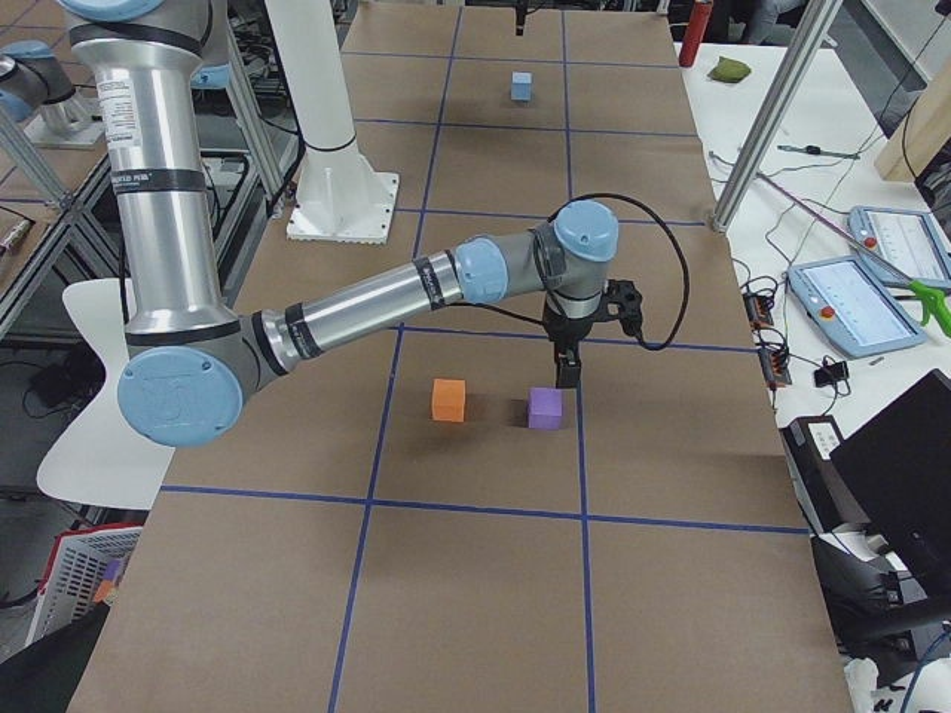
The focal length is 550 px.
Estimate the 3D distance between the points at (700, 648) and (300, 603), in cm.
65.8
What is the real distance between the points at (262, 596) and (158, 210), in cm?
67.5
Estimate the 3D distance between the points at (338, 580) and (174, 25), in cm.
82.2
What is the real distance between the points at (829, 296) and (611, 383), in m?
0.70
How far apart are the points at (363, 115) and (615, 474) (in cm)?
135.2
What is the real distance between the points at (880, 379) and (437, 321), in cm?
105.5
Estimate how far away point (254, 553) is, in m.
0.97
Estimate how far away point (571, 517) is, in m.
1.00
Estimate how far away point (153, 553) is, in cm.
96.8
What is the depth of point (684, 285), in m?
1.33
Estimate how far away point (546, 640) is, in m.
0.89
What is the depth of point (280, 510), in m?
1.01
